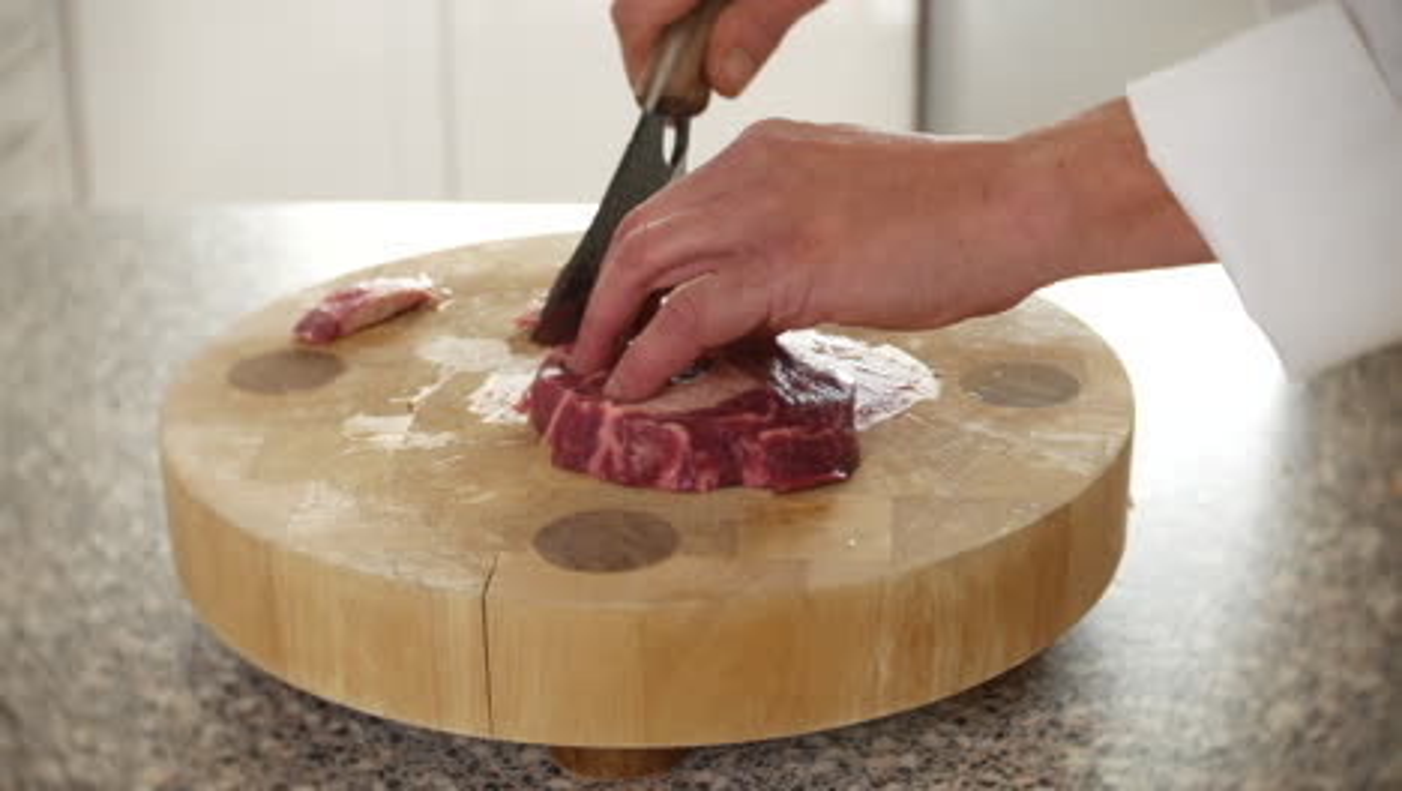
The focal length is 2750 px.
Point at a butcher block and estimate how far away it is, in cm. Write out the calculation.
Position in the image: (600, 570)
Edge pixels: (169, 516), (1121, 543)
Apparent size = √((1121 − 169)² + (543 − 516)²) = 952 px
Real size ≈ 37.9 cm
Distance = focal length × real size ÷ apparent size = 2750 × 37.9 ÷ 952 = 109.5 cm
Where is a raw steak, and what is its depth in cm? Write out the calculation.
Position in the image: (705, 423)
Edge pixels: (531, 420), (852, 423)
Apparent size = √((852 − 531)² + (423 − 420)²) = 321 px
Real size ≈ 13.4 cm
Distance = focal length × real size ÷ apparent size = 2750 × 13.4 ÷ 321 = 114.8 cm
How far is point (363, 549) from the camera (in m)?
1.079
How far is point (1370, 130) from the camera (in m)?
1.012
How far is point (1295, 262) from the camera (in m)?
1.018
